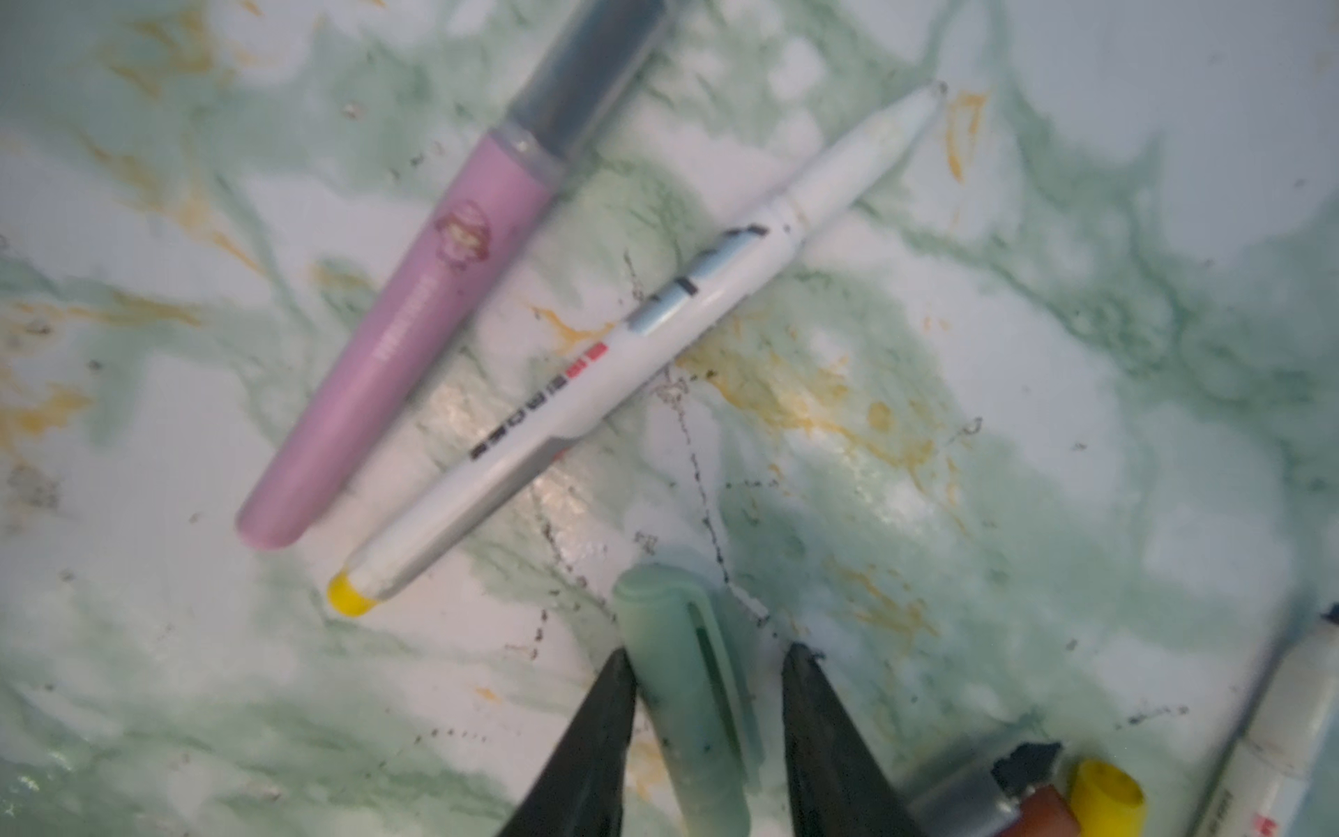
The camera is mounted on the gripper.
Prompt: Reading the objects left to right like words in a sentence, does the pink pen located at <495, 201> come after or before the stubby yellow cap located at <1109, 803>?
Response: before

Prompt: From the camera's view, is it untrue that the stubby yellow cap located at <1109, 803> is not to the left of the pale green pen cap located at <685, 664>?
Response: no

